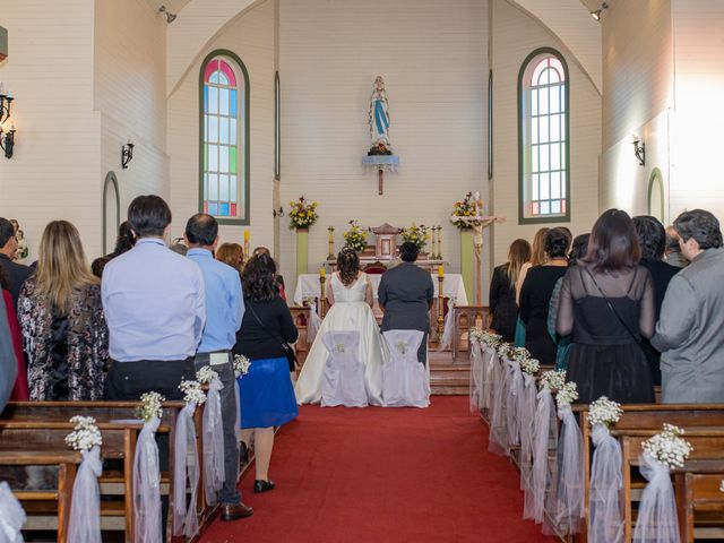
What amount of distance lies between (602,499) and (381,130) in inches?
543

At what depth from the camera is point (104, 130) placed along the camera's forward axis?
11430 millimetres

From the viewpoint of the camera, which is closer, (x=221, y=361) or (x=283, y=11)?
(x=221, y=361)

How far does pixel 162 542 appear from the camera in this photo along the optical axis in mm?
4141

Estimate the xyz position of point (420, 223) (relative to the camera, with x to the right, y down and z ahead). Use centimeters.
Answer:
(118, -97, 1723)

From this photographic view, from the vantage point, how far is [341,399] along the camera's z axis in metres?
9.74

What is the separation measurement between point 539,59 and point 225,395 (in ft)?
42.9

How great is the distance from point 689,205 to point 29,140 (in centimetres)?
846

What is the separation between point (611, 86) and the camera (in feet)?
46.5

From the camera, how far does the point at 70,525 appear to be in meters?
3.32

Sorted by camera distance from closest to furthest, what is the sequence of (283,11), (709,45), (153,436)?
(153,436) < (709,45) < (283,11)

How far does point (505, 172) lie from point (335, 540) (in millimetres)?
12917

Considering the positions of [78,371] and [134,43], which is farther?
[134,43]

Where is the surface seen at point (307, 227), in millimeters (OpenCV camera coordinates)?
(-1085, -861, 16828)

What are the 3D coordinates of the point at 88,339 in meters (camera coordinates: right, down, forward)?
(-1.48, 0.37, 4.61)

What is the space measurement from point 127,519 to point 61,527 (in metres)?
0.61

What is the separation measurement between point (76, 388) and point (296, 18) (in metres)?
14.1

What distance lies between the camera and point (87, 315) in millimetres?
4590

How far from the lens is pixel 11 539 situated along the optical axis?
2.50 metres

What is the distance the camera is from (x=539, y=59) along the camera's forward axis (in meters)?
16.6

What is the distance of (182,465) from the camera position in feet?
14.4

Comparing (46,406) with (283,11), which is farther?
(283,11)

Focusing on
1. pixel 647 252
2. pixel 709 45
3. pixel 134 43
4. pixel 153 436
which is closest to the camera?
pixel 153 436
